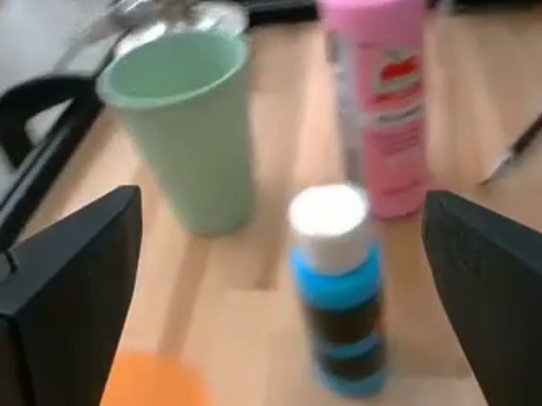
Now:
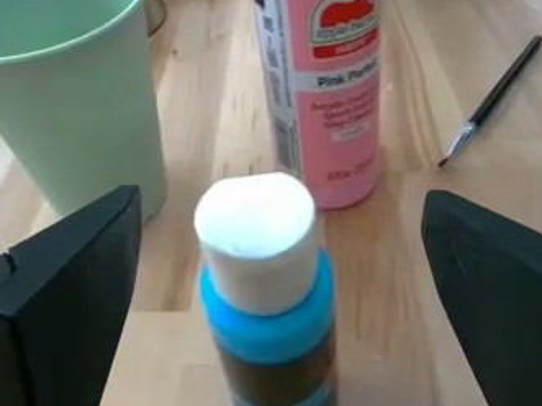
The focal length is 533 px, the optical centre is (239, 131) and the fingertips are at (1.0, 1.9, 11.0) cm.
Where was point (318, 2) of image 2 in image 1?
[378, 63]
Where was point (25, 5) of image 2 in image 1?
[160, 62]
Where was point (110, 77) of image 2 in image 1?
[224, 118]
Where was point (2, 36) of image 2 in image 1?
[144, 84]
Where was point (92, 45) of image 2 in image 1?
[215, 97]
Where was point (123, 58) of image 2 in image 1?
[231, 103]
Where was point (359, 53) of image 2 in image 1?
[408, 99]
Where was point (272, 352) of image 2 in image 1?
[337, 303]
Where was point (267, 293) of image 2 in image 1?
[334, 260]
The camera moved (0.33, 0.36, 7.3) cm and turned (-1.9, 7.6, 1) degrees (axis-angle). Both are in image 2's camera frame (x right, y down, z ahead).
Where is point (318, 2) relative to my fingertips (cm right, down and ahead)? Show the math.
Same point in image 1: (378, 63)
Lens distortion: small
Corrected for the turn = (378, 63) rotated by (1.9, -7.6, -1) degrees = (304, 45)
Shift in y = 45 - 2 = 43 px
Pixels from centre = 45 - 131 = -86 px
Depth = (focal length * move down - pixels from centre * move ahead) / shift = (533 * 0.36 - (-86) * 7.3) / 43 = (191.88 - (-627.8)) / 43 = 819.68 / 43 = 19.1 cm
Right of the camera = (x - centre x) * depth / focal length = (318 - 239) * 19.1 / 533 = 2.8 cm
Down from the camera = (y - centre y) * depth / focal length = (2 - 131) * 19.1 / 533 = -4.6 cm
Offset = (right, down, depth) - fingertips = (2.8, -4.6, 19.1) - (1.0, 1.9, 11.0) = (1.8, -6.5, 8.1) cm
Between the fingers? no
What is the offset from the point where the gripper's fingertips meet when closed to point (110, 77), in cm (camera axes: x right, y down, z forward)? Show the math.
Same point in image 1: (224, 118)
Lens distortion: small
Corrected for the turn = (224, 118) rotated by (1.9, -7.6, -1) degrees = (152, 101)
Shift in x = 152 - 110 = 42 px
Pixels from centre = 152 - 239 = -87 px
Depth = (focal length * move right - pixels from centre * move ahead) / shift = (533 * 0.33 - (-87) * 7.3) / 42 = (175.89 - (-635.1)) / 42 = 810.99 / 42 = 19.3 cm
Right of the camera = (x - centre x) * depth / focal length = (110 - 239) * 19.3 / 533 = -4.7 cm
Down from the camera = (y - centre y) * depth / focal length = (77 - 131) * 19.3 / 533 = -2.0 cm
Offset = (right, down, depth) - fingertips = (-4.7, -2.0, 19.3) - (1.0, 1.9, 11.0) = (-5.7, -3.9, 8.3) cm
Between the fingers? no
